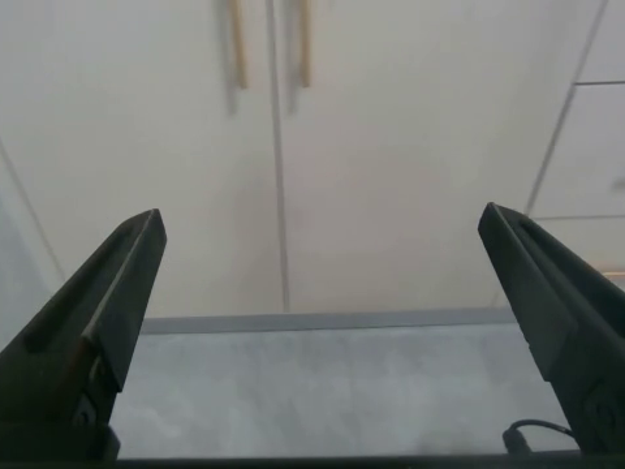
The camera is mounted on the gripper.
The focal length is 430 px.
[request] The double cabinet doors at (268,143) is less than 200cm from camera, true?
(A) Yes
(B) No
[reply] (A) Yes
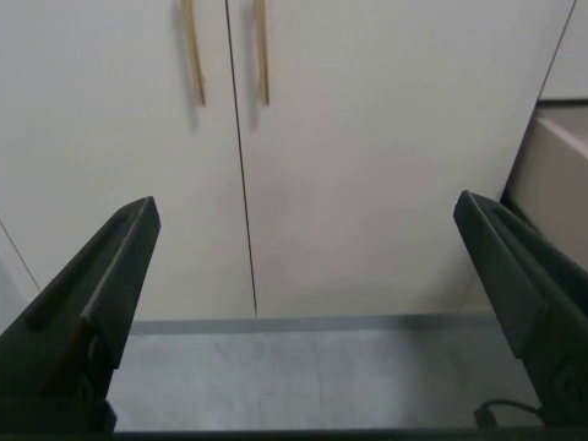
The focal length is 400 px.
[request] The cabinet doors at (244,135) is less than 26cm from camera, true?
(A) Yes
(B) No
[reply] (B) No
